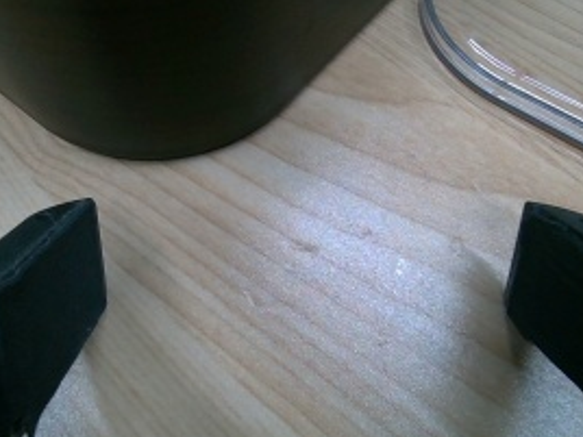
What's the z-distance of point 190,44 from the camera?
[1] 6.3 inches [2] 3.2 inches
Answer:
2
If I drew a straight line from point 512,122 to point 85,285, how long would it be?
[1] 12.2 inches [2] 8.6 inches [3] 4.3 inches [4] 6.0 inches
Answer:
3
Can you see whether point 85,285 or point 512,122 is farther from the camera?
[1] point 85,285 [2] point 512,122
Answer:
2
How far from the camera would you say point 549,242 is?
[1] 3.2 inches [2] 10.9 inches [3] 20.3 inches [4] 5.9 inches
Answer:
1
Tell me how far into the scene point 253,211 sits, measured from the camera.
[1] 1.9 inches [2] 4.3 inches
Answer:
2
Quick one: depth of point 338,166?
[1] 4.5 inches [2] 6.8 inches
Answer:
1
Tell me the distance from the viewpoint to point 436,51.
[1] 5.2 inches [2] 2.5 inches
Answer:
1
